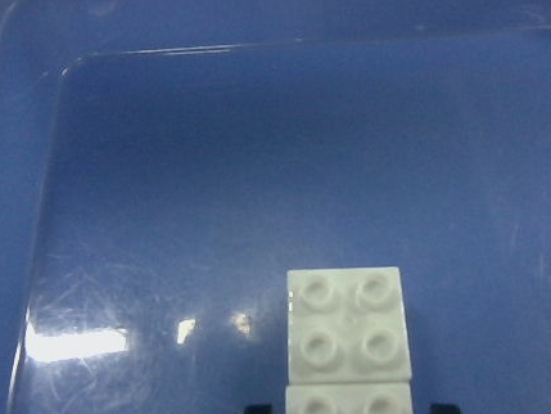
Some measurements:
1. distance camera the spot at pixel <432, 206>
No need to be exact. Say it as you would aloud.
twenty centimetres
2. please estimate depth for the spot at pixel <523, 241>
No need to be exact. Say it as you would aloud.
nineteen centimetres
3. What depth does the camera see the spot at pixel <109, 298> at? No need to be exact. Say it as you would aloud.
nineteen centimetres
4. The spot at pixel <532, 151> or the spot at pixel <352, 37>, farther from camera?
the spot at pixel <352, 37>
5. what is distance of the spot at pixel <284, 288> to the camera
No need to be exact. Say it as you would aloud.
nineteen centimetres
